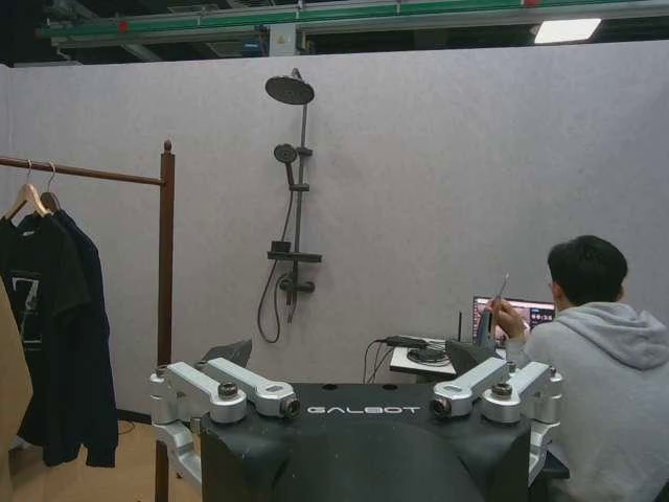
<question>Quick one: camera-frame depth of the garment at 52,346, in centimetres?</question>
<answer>95 cm.</answer>
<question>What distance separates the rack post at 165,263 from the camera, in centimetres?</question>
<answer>140 cm.</answer>
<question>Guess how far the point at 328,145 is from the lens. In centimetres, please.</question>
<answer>202 cm.</answer>
